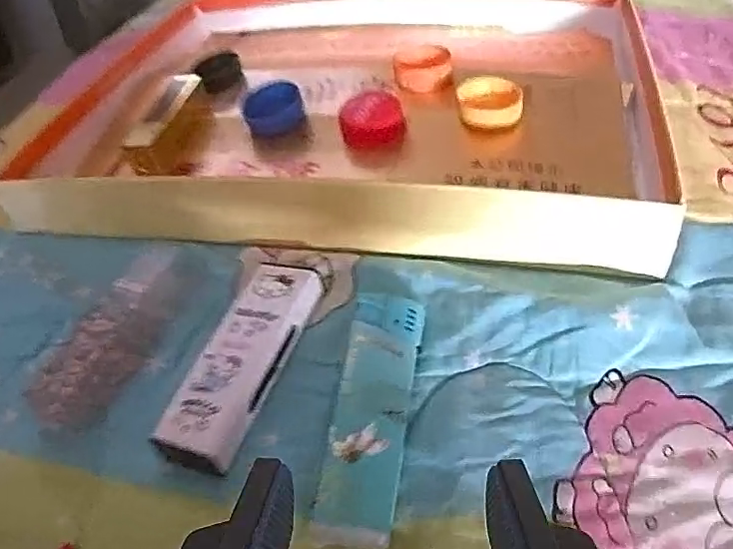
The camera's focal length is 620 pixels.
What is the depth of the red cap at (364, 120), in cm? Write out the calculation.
Actual size ≈ 2.9 cm
Endpoints: (340, 124), (403, 114)
Size in pixels = √((403 − 340)² + (124 − 114)²) = 64 px
Depth = focal length × actual size / size in pixels = 620 × 2.9 / 64 = 28.1 cm
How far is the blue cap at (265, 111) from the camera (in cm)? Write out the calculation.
Actual size ≈ 3.0 cm
Endpoints: (244, 119), (302, 100)
Size in pixels = √((302 − 244)² + (119 − 100)²) = 61 px
Depth = focal length × actual size / size in pixels = 620 × 3.0 / 61 = 30.5 cm
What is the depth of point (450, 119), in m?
0.279
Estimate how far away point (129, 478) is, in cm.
17.4
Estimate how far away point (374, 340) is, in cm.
18.8
